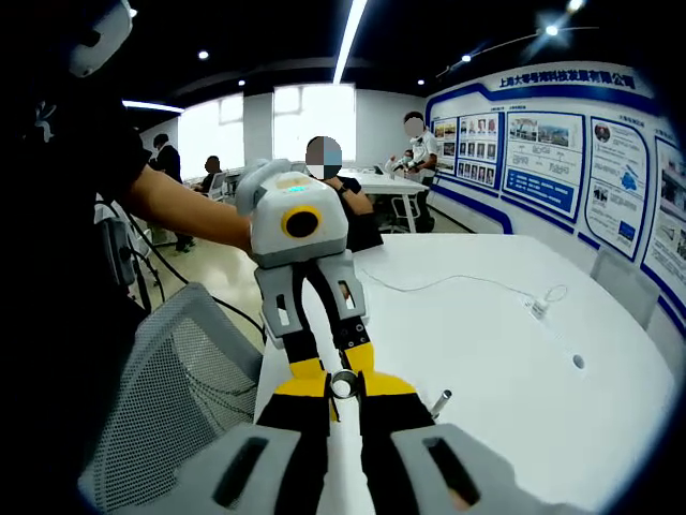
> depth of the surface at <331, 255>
192 mm
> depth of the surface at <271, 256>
168 mm
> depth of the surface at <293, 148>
4028 mm
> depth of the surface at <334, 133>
3967 mm
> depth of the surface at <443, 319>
409 mm
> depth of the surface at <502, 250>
718 mm
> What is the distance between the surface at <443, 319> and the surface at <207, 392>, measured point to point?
425 mm
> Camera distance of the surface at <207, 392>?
228 mm
